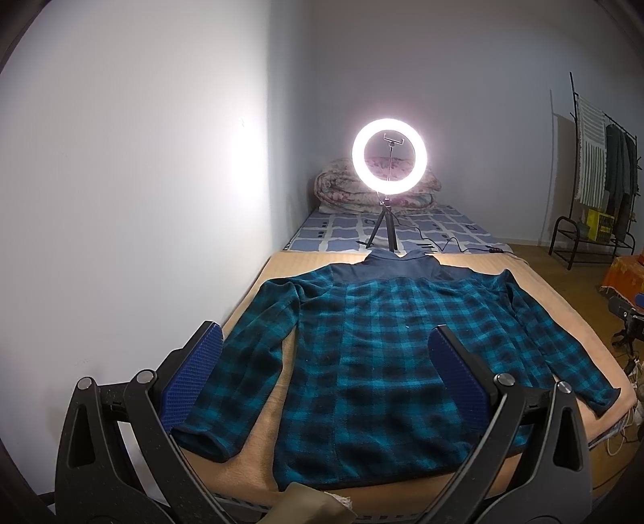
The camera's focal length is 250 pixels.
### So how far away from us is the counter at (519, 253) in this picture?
The camera can't see the counter from here.

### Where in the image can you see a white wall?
(121, 202)

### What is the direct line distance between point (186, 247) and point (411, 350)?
The estimated distance from point (411, 350) to point (186, 247) is 44.9cm.

